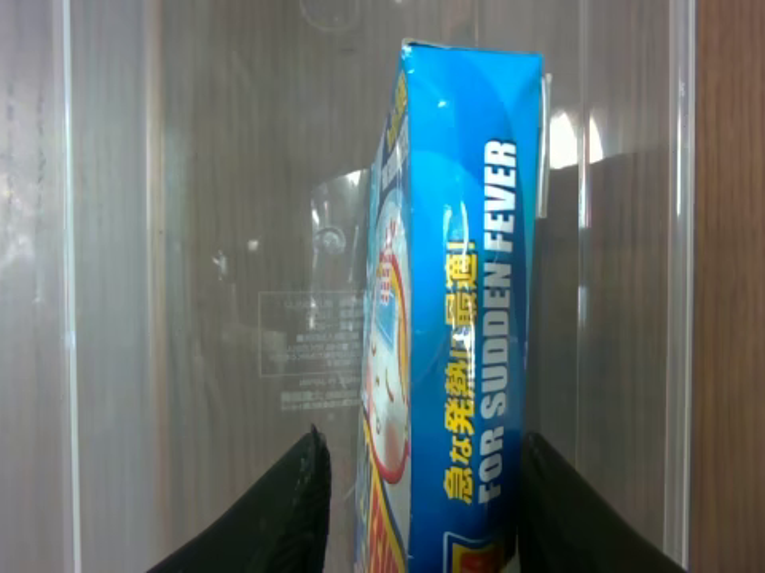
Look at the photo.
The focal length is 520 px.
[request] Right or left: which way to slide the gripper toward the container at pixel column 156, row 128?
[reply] left
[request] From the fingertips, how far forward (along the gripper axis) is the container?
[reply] about 10.2 cm
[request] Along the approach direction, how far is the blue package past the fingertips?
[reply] about 0.5 cm
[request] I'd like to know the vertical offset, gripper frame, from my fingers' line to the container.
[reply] 4.8 cm up
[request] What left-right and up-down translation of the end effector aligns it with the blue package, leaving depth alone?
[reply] 0.5 cm right and 5.5 cm up
